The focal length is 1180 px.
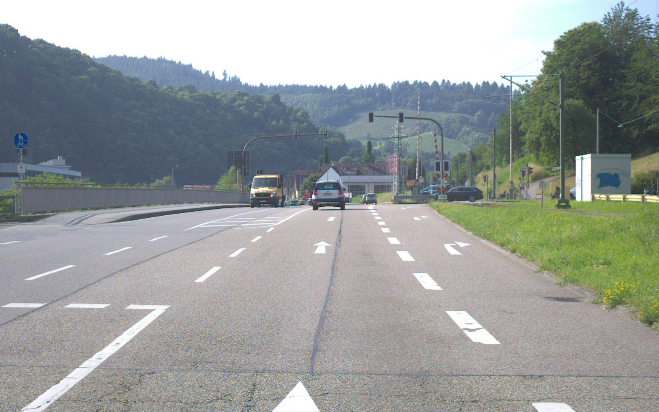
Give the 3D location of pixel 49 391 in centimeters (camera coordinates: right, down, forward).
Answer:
(-190, 128, 803)

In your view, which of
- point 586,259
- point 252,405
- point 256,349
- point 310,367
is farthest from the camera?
point 586,259

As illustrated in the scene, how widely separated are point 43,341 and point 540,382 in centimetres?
439

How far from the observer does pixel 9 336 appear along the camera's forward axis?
10562mm

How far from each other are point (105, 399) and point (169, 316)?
4.62 m

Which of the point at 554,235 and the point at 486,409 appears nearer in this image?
the point at 486,409

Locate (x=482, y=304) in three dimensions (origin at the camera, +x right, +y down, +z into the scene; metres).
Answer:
(1.90, 1.25, 14.44)

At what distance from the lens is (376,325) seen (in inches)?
471

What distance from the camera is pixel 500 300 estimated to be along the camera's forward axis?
15.0 m

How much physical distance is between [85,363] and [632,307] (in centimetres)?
766

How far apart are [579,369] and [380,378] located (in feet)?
5.71

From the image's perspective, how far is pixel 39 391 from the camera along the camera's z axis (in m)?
8.01

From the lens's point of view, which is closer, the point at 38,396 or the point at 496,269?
the point at 38,396

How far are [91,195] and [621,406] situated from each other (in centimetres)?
4469

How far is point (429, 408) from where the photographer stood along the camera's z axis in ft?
25.3

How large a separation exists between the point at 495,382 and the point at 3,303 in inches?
263

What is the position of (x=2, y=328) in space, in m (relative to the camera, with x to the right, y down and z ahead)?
(-3.09, 1.20, 11.17)

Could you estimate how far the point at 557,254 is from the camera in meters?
20.8

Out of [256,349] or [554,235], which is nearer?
[256,349]

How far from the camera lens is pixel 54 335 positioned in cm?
1077

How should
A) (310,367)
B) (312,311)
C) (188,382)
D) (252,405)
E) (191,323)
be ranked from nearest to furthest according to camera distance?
(252,405)
(188,382)
(310,367)
(191,323)
(312,311)

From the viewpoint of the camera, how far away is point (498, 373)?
9.26 m

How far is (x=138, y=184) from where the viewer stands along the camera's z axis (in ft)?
203
